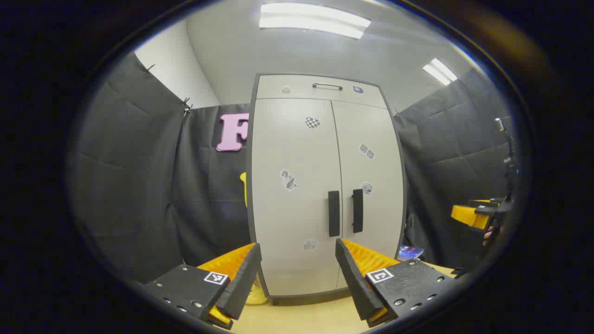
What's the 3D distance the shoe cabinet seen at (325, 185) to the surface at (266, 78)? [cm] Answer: 48.6
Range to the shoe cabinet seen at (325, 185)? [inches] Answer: 16.4
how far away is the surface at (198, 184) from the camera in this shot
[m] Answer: 0.814
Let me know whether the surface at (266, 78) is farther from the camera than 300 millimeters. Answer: Yes
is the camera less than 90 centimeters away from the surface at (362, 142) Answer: Yes
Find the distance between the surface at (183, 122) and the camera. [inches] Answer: 34.1
